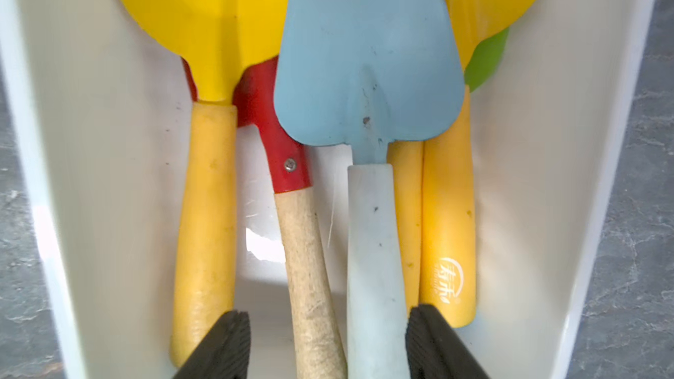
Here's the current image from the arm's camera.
Question: Which way to the blue shovel at pixel (370, 71) from the tool tip, left or right?
Answer: It's right for the blue shovel at pixel (370, 71).

Question: on the wrist cam picture how far up or down is the blue shovel at pixel (370, 71) from where the fingers aim
Answer: Looks like 5.5 cm up.

Question: What's the range from the camera to the blue shovel at pixel (370, 71)?
Answer: 12.3 cm, roughly.

